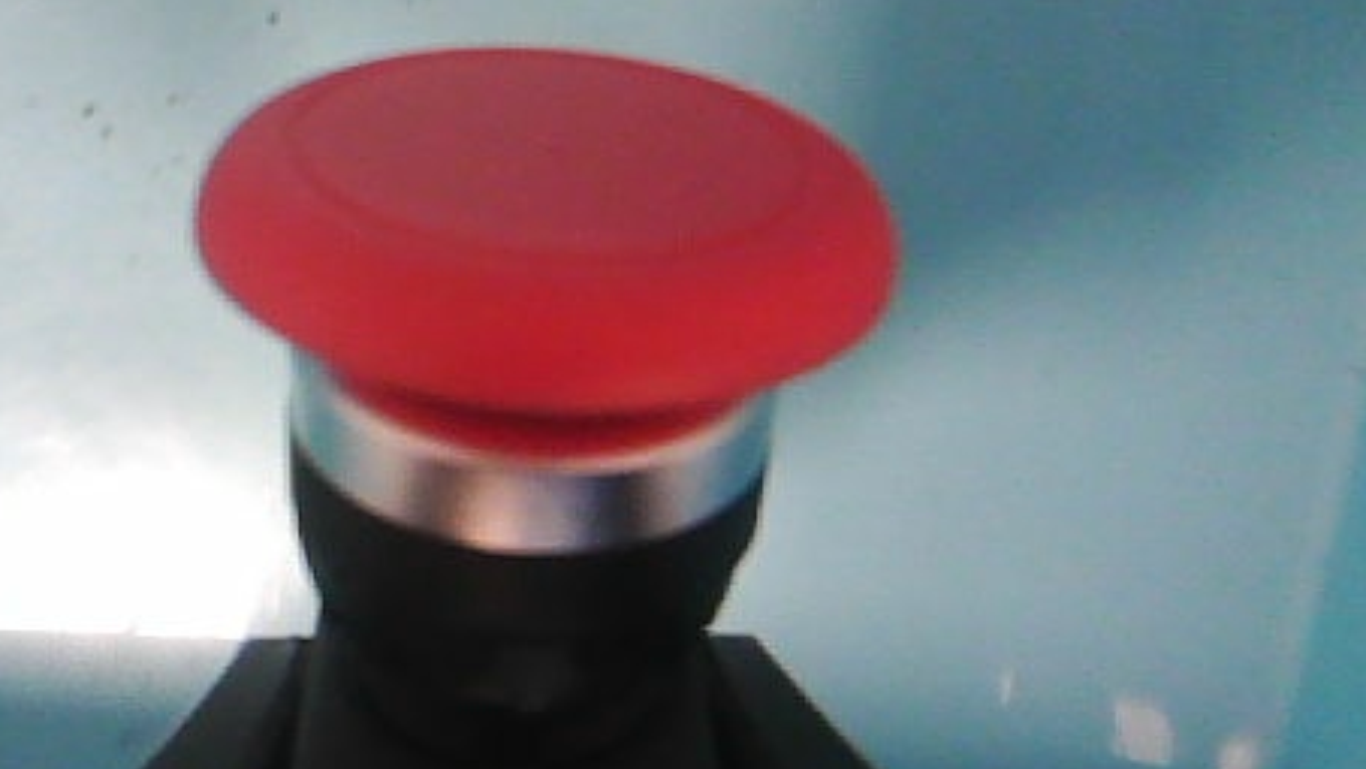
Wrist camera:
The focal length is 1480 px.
The red button at (547,239) width? A rough figure will do. Don't use digits.
Forty-two millimetres.

Where along the depth axis is the red button at (547,239), counting from the camera? A rough figure will do. Don't use digits.
Eighty millimetres.

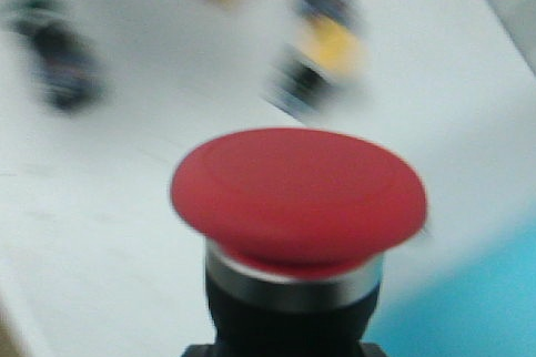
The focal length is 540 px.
Where along the depth axis is the red button at (307,203), counting from the camera? A rough figure will do. Don't use digits.
Eighty-three millimetres.

